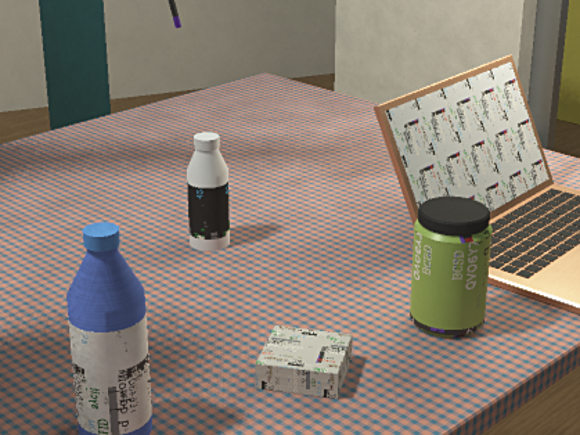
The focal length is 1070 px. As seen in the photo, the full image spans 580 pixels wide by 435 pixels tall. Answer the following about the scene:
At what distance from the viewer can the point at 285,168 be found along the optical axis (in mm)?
1562

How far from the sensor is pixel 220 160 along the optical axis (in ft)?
4.174

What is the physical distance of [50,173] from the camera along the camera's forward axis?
1541 millimetres

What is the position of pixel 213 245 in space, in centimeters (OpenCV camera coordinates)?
(-9.3, 3.4, 129.9)

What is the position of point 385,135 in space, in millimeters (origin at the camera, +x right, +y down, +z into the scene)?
(112, -96, 1251)

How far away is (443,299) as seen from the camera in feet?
3.563

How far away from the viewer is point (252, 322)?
1138 millimetres

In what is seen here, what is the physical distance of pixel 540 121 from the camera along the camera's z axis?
2.524 m

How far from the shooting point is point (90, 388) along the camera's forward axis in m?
0.905

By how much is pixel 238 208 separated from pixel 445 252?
1.389 feet

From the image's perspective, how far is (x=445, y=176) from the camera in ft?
4.292
